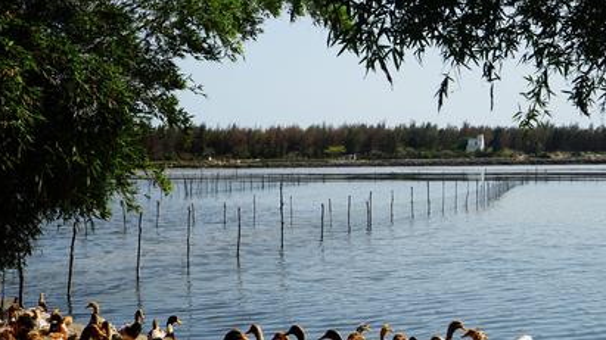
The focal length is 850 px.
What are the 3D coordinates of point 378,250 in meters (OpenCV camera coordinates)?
(3.60, 3.88, 40.53)

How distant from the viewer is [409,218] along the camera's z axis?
5734 centimetres

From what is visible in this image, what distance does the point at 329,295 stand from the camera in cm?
2795

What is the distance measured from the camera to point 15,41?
11.1 m

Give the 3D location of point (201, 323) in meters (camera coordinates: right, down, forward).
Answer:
(-2.79, 4.21, 23.18)

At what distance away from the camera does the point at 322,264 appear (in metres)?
35.9

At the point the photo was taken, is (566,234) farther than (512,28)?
Yes

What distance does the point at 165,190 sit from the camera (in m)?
15.2

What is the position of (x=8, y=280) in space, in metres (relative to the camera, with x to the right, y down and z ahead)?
(-10.98, 4.12, 31.48)

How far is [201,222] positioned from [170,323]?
3983 cm

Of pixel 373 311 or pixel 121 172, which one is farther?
pixel 373 311

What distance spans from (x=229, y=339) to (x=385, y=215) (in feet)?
162

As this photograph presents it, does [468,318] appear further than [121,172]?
Yes

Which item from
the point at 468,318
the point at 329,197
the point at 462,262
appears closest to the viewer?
the point at 468,318

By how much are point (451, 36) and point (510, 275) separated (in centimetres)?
2528

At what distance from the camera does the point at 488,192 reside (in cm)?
7261

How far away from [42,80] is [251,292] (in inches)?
709

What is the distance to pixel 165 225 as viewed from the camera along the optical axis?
2154 inches

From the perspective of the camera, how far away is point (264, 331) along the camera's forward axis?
853 inches

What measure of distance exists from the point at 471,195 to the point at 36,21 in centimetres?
6693

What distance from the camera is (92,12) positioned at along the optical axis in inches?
518

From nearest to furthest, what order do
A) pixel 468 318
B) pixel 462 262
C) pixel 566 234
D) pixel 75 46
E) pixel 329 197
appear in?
pixel 75 46 < pixel 468 318 < pixel 462 262 < pixel 566 234 < pixel 329 197

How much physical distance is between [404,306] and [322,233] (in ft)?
64.3
